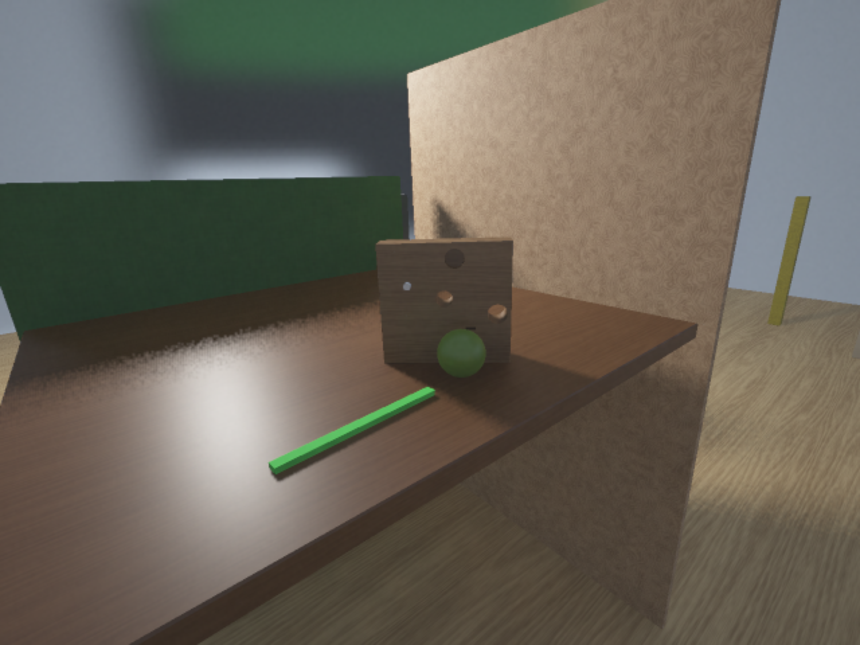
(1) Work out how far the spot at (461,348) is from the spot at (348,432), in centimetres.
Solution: 18 centimetres
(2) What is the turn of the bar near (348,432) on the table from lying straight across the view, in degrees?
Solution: 44°
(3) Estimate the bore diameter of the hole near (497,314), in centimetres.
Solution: 3 centimetres
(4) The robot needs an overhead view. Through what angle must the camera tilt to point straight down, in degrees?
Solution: 72°
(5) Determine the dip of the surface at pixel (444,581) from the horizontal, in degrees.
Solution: 0°
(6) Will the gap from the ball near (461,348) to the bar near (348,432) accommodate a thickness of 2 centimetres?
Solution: yep
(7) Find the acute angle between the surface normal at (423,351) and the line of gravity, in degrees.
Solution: 90°
